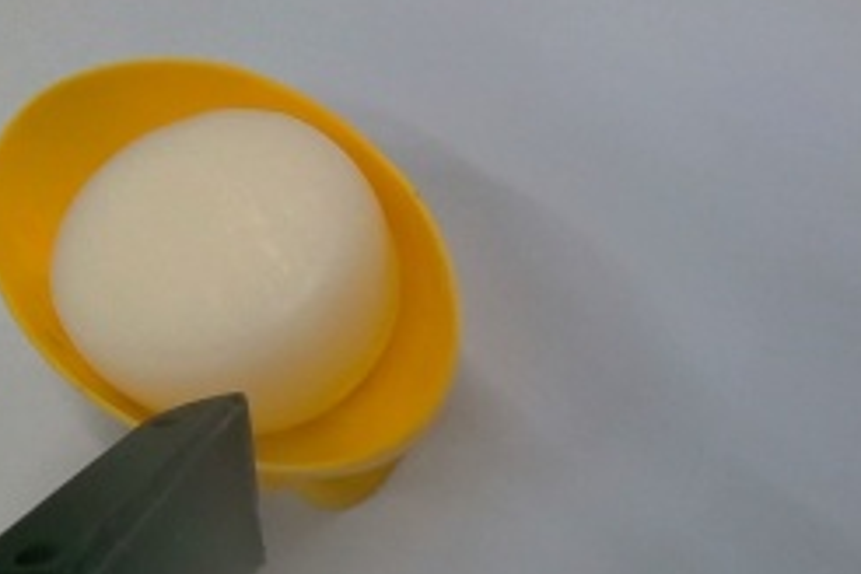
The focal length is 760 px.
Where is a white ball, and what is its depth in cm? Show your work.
Location: (225, 271)
Opposite edges: (62, 229), (392, 295)
Apparent span = sqrt((392 - 62)^2 + (295 - 229)^2) = 337 px
True span ≈ 6.6 cm
Distance from the camera = focal length * true span / apparent span = 760 * 6.6 / 337 = 14.9 cm
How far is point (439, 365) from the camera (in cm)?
14.5
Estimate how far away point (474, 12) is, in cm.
25.2
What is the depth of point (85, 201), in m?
0.15
